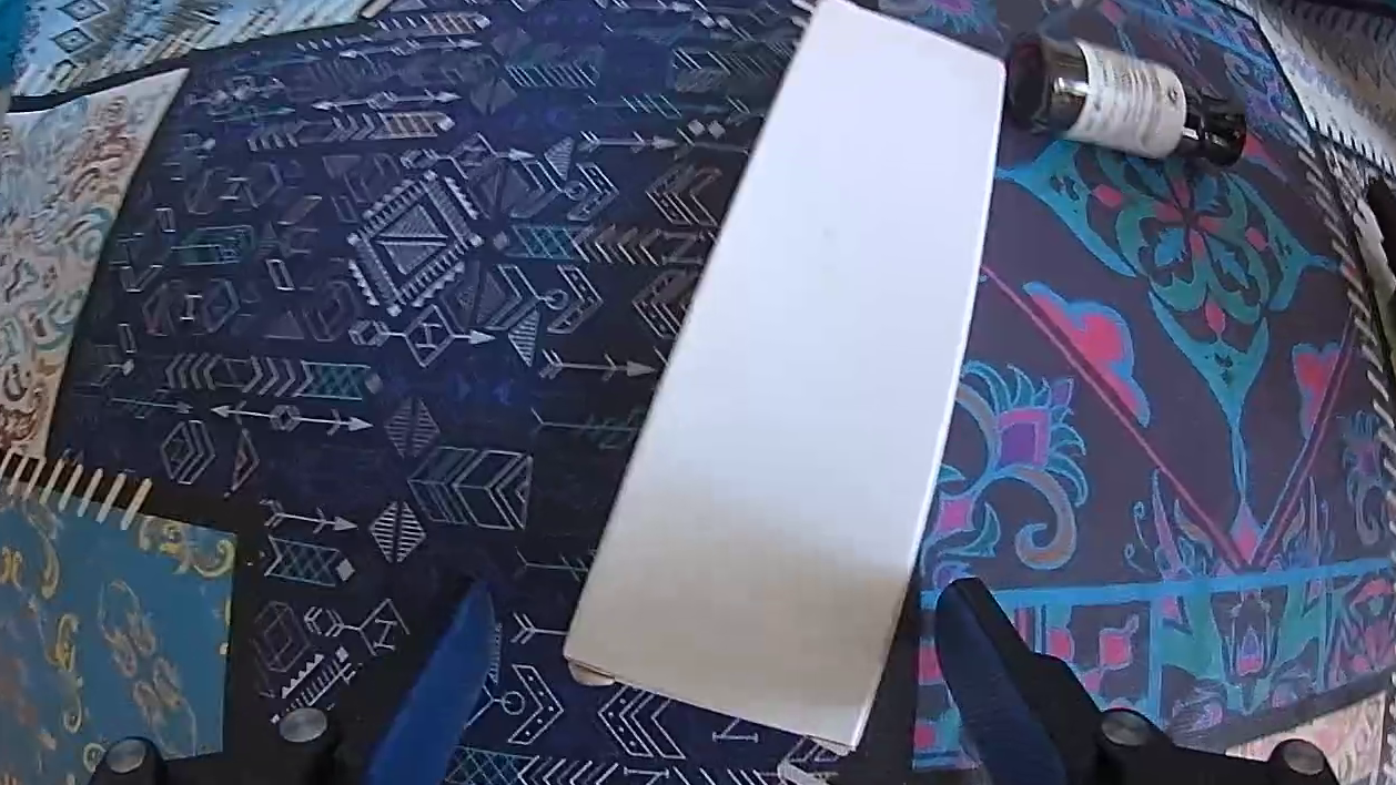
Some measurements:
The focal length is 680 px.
Before I do anything, I need to know how wide the white box is. I need it in inches.
approx. 1.9 inches
What's the distance to the white box from the camera position? I need it in inches.
approx. 4.5 inches
